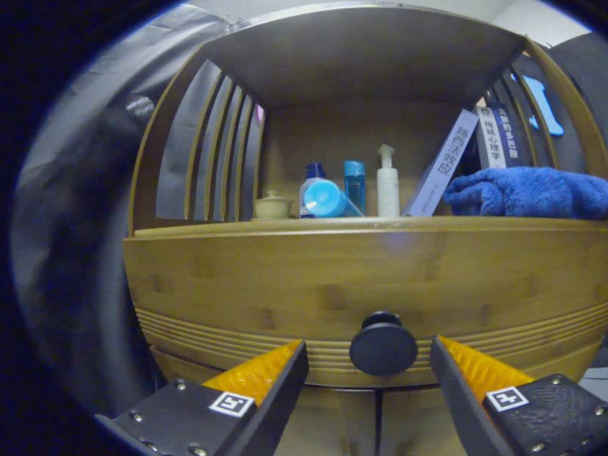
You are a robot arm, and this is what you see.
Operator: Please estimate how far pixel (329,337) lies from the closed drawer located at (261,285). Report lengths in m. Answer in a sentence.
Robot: The real-world distance between pixel (329,337) and the closed drawer located at (261,285) is approximately 0.069 m.
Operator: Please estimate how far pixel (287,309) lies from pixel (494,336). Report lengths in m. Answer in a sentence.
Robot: The real-world distance between pixel (287,309) and pixel (494,336) is approximately 0.166 m.
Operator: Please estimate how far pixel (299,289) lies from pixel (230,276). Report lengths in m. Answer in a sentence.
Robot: The real-world distance between pixel (299,289) and pixel (230,276) is approximately 0.061 m.
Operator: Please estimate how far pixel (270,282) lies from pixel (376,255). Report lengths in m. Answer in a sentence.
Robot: The real-world distance between pixel (270,282) and pixel (376,255) is approximately 0.082 m.
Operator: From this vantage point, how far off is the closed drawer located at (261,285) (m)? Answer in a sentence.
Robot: Measured from the camera, the closed drawer located at (261,285) is 0.181 m away.
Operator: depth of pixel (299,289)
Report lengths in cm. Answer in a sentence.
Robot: From where the picture was taken, pixel (299,289) is about 17.1 cm away.
